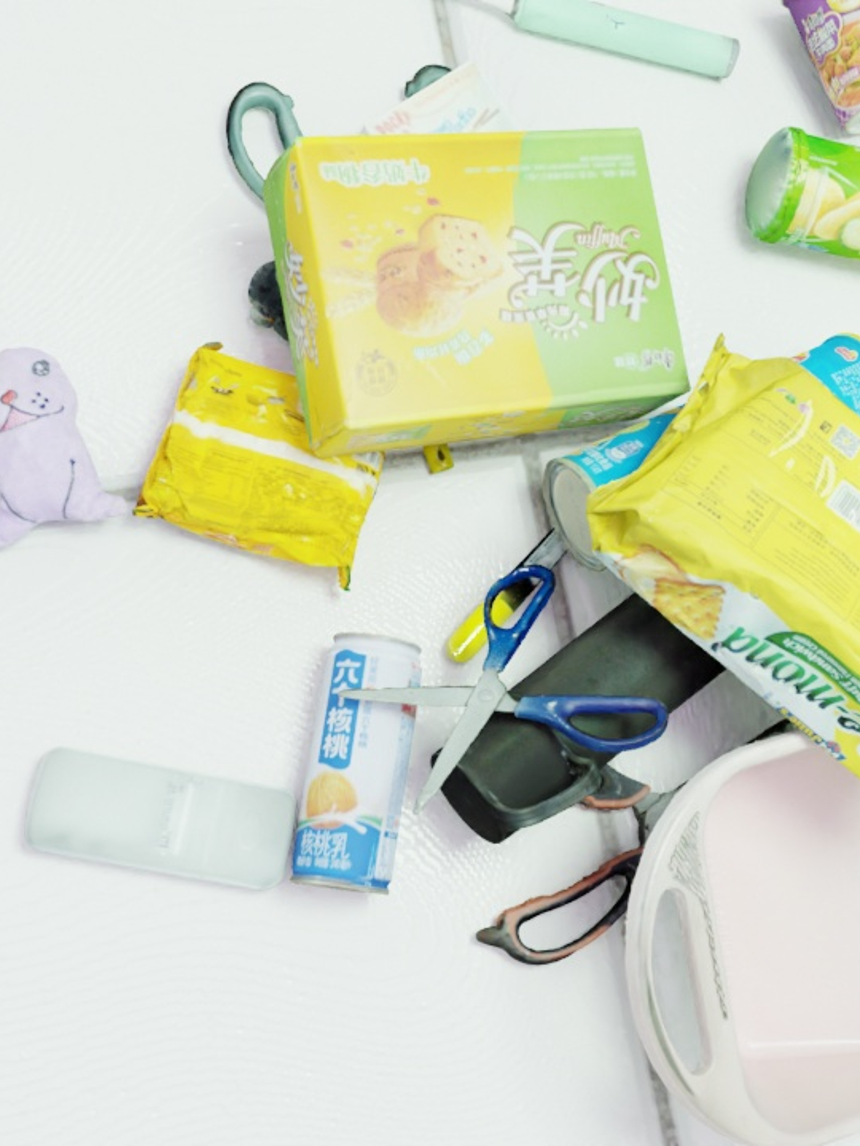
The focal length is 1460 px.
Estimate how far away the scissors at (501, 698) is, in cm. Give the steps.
Edges: (354, 699), (558, 557)
Real size across the line of sight ≈ 12.8 cm
Size in pixels = √((558 - 354)² + (699 - 557)²) = 249 px
Distance from the camera = focal length × real size / size in pixels = 1460 × 12.8 / 249 = 75.1 cm
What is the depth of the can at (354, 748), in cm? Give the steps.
Edges: (373, 634), (339, 887)
Real size across the line of sight ≈ 13.6 cm
Size in pixels = √((373 - 339)² + (887 - 634)²) = 255 px
Distance from the camera = focal length × real size / size in pixels = 1460 × 13.6 / 255 = 77.9 cm
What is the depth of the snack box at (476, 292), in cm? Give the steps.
Edges: (279, 289), (673, 289)
Real size across the line of sight ≈ 21.7 cm
Size in pixels = 673 - 279 = 394 px
Distance from the camera = focal length × real size / size in pixels = 1460 × 21.7 / 394 = 80.4 cm
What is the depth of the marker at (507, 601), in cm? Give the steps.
Edges: (562, 537), (451, 661)
Real size across the line of sight ≈ 9.6 cm
Size in pixels = √((562 - 451)² + (661 - 537)²) = 166 px
Distance from the camera = focal length × real size / size in pixels = 1460 × 9.6 / 166 = 84.4 cm
